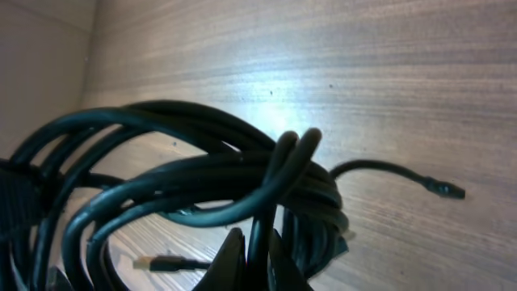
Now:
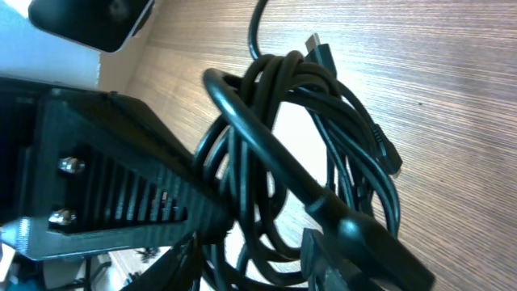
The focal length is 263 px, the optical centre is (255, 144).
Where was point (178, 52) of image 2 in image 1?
[115, 92]
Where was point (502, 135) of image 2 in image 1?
[398, 96]
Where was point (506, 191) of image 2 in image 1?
[414, 143]
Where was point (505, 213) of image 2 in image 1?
[417, 163]
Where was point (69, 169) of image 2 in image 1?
out of view
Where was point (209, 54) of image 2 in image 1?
[144, 86]
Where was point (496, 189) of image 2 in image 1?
[406, 144]
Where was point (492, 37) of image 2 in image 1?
[369, 15]
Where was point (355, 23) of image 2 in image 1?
[261, 28]
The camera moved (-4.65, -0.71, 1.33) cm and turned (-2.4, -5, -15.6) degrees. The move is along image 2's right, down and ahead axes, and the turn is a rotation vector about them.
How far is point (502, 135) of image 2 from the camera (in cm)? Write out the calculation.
Same point in image 1: (398, 96)
Lens distortion: small
Without the rotation = (398, 96) rotated by (2.4, 5, 15.6) degrees = (440, 128)
Parallax in x = 440 - 502 = -62 px
Pixels from centre = 440 - 255 = 185 px
Depth = (focal length * move right - pixels from centre * move ahead) / parallax = (263 * (-4.65) - 185 * 1.33) / (-62) = (-1222.95 - 246.05) / (-62) = -1469 / (-62) = 23.7 cm
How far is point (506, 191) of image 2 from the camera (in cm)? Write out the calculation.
Same point in image 1: (414, 143)
Lens distortion: small
Without the rotation = (414, 143) rotated by (2.4, 5, 15.6) degrees = (442, 180)
Parallax in x = 442 - 506 = -64 px
Pixels from centre = 442 - 255 = 187 px
Depth = (focal length * move right - pixels from centre * move ahead) / parallax = (263 * (-4.65) - 187 * 1.33) / (-64) = (-1222.95 - 248.71) / (-64) = -1471.66 / (-64) = 23.0 cm
